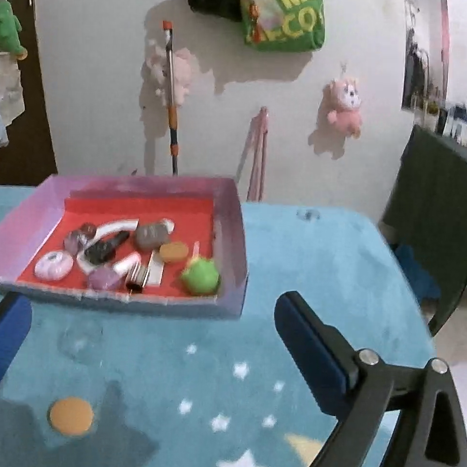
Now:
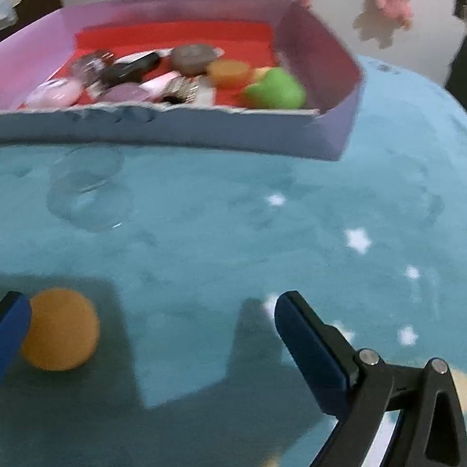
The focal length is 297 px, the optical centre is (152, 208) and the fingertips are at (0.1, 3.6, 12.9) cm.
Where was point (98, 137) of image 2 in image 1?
[85, 304]
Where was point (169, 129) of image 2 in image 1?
[130, 307]
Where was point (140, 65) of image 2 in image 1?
[113, 246]
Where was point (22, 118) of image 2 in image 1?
[37, 290]
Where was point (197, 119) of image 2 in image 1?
[146, 305]
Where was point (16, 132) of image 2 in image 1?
[30, 292]
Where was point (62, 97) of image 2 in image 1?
[60, 271]
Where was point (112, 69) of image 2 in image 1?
[94, 249]
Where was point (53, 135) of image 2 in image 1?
[55, 299]
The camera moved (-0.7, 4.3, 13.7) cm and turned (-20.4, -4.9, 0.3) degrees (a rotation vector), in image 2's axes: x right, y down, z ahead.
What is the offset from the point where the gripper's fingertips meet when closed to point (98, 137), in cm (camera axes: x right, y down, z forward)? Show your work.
Same point in image 1: (85, 304)
Lens distortion: too large to triangulate
Estimated depth ~ 20.7 cm
Right of the camera ~ -3.8 cm
Down from the camera ~ -5.1 cm
From the fingertips = (right, down, depth) - fingertips = (-3.8, -5.1, 20.7) - (0.1, 3.6, 12.9) = (-3.9, -8.7, 7.8) cm
Between the fingers? no
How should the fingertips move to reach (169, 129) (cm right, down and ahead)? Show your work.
Same point in image 1: (130, 307)
Lens distortion: too large to triangulate
Estimated depth ~ 18.3 cm
Right of the camera = (x - centre x) * depth / focal length = (169 - 152) * 18.3 / 297 = 1.0 cm
Down from the camera = (y - centre y) * depth / focal length = (129 - 208) * 18.3 / 297 = -4.9 cm
From the fingertips = (right, down, depth) - fingertips = (1.0, -4.9, 18.3) - (0.1, 3.6, 12.9) = (0.9, -8.5, 5.4) cm
Between the fingers? no
